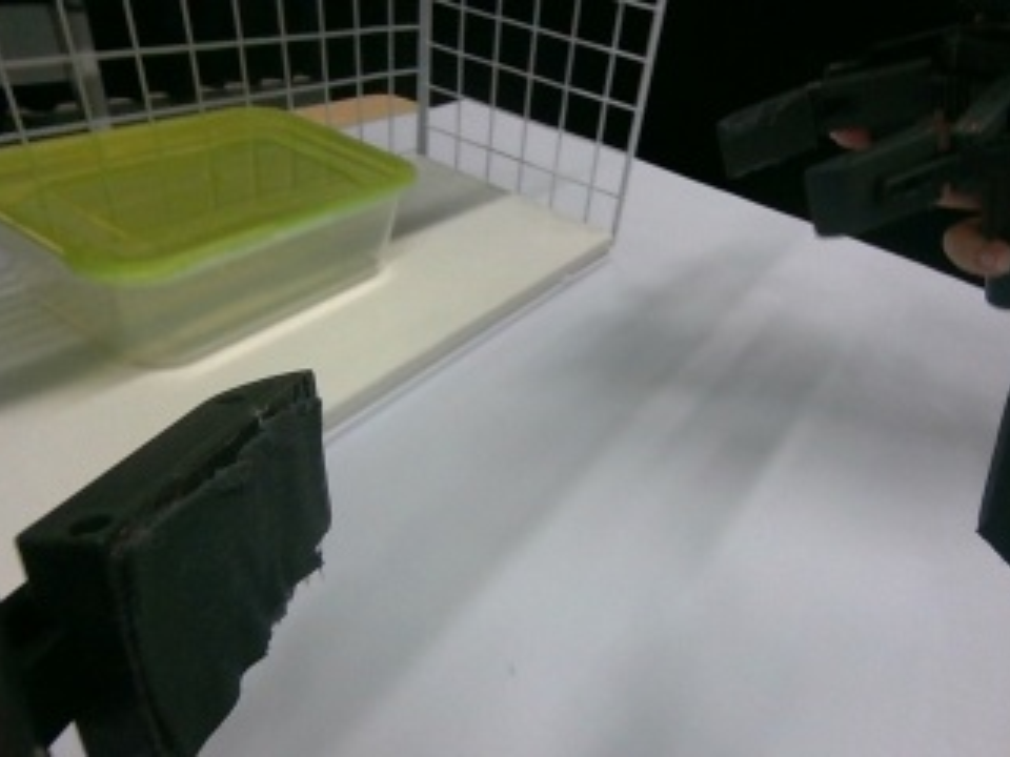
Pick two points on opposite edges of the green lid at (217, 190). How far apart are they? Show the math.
Real size ≈ 14.8 cm
Opposite edges: (10, 226), (402, 159)
Size in pixels = √((402 - 10)² + (226 - 159)²) = 398 px
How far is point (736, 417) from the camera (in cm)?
31.9
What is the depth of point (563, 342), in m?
0.34
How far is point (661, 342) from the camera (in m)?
0.36
